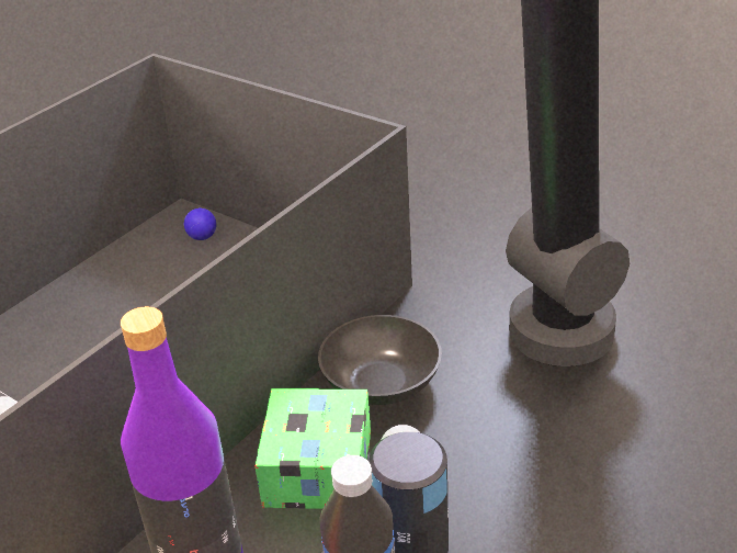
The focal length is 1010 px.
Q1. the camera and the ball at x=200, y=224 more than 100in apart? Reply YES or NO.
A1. NO

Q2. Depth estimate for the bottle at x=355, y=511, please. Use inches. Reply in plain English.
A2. Roughly 30.0in from the viewpoint.

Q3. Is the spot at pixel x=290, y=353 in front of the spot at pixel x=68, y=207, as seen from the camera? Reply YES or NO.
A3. YES

